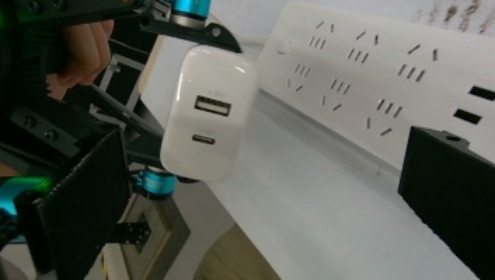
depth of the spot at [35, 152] ~5.1 inches.
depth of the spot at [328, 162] ~10.1 inches.
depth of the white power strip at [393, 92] ~7.9 inches.
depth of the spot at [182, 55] ~21.0 inches.
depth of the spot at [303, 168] ~10.7 inches.
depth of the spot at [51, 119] ~5.0 inches.
